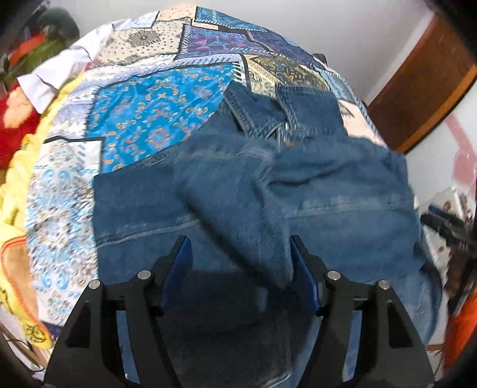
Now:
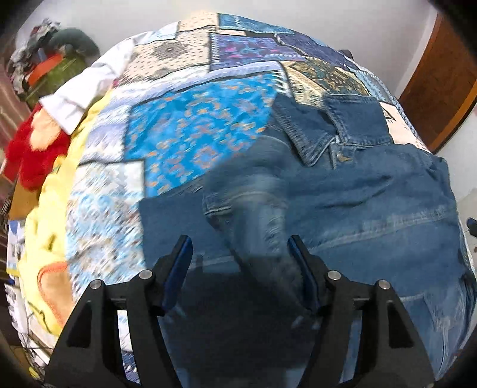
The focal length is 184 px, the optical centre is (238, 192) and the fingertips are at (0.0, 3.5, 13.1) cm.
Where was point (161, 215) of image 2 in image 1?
[113, 190]
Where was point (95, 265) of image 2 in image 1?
[51, 239]
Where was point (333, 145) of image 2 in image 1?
[281, 131]
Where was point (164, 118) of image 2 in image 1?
[126, 101]
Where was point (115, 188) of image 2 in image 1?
[75, 164]
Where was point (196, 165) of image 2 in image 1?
[150, 144]
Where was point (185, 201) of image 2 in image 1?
[134, 177]
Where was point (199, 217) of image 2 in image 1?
[147, 191]
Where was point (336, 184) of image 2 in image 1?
[279, 165]
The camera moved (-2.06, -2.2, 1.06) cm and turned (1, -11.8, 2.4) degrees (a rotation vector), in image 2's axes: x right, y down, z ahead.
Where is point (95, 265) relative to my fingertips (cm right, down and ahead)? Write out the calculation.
Match in image 1: (51, 239)
Lens distortion: too large to triangulate
Depth by eye ≈ 16.3 cm
Right of the camera ≈ -17.9 cm
Down from the camera ≈ 9.2 cm
Offset = (right, down, depth) - fingertips = (-17.9, 9.2, 16.3) - (0.0, 3.5, 13.1) = (-17.9, 5.7, 3.2) cm
Between the fingers? no
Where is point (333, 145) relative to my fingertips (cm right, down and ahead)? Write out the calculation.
Match in image 1: (281, 131)
Lens distortion: significant, but it mostly cancels in the depth
Without the rotation = (281, 131) rotated by (-1, 11.8, -2.4) degrees = (320, 128)
Parallax in y = 128 - 145 = -17 px
Pixels from centre = 128 - 192 = -64 px
Depth = (focal length · move down - pixels from centre · move ahead) / parallax = (184 · (-2.2) - (-64) · 1.06) / (-17) = (-404.8 - (-67.84)) / (-17) = -336.96 / (-17) = 19.8 cm
Right of the camera ≈ 11.7 cm
Down from the camera ≈ -5.7 cm
Offset = (right, down, depth) - fingertips = (11.7, -5.7, 19.8) - (0.0, 3.5, 13.1) = (11.7, -9.2, 6.7) cm
Between the fingers? no
